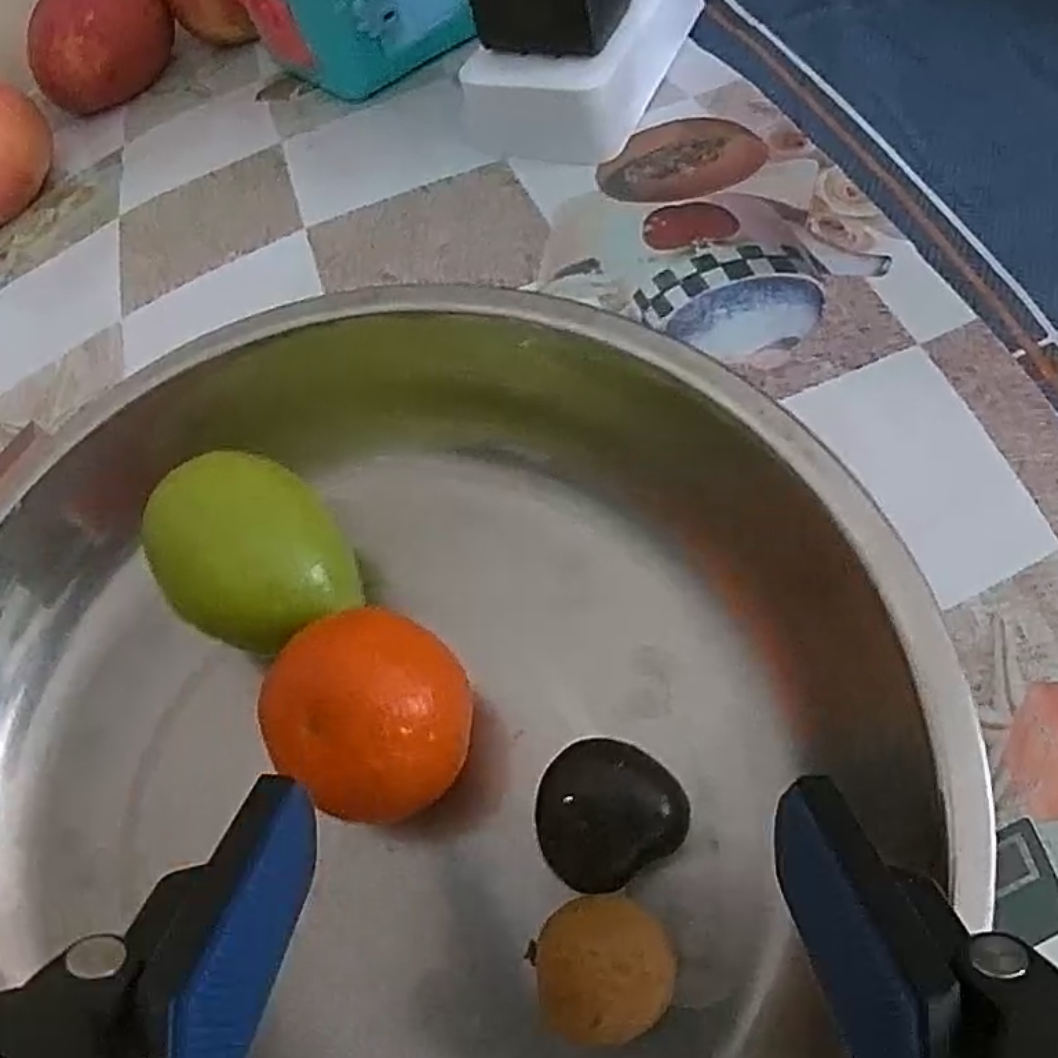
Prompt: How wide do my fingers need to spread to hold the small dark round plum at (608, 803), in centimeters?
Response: 2.6 centimeters.

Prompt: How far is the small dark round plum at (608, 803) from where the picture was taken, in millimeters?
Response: 140 millimeters.

